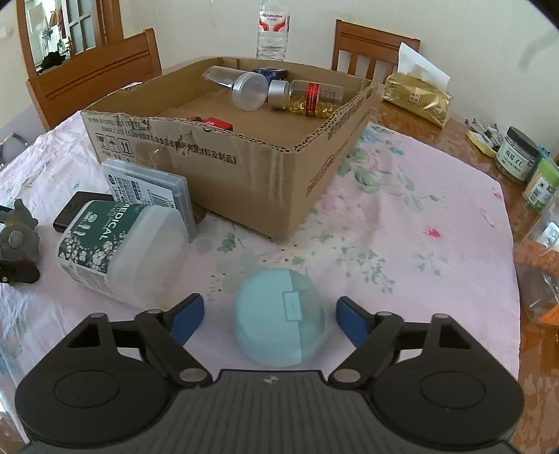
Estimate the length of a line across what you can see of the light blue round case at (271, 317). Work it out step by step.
Actual size ≈ 4.5 cm
Endpoints: (235, 317), (324, 317)
Size in pixels = 324 - 235 = 89 px
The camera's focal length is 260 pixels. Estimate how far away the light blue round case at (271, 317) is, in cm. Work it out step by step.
Distance from the camera = focal length × actual size / size in pixels = 260 × 4.5 / 89 = 13.1 cm
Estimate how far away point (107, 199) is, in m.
0.210
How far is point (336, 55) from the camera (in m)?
0.952
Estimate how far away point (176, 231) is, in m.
0.155
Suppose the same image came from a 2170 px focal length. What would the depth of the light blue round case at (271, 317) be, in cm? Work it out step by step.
Distance from the camera = focal length × actual size / size in pixels = 2170 × 4.5 / 89 = 109.7 cm
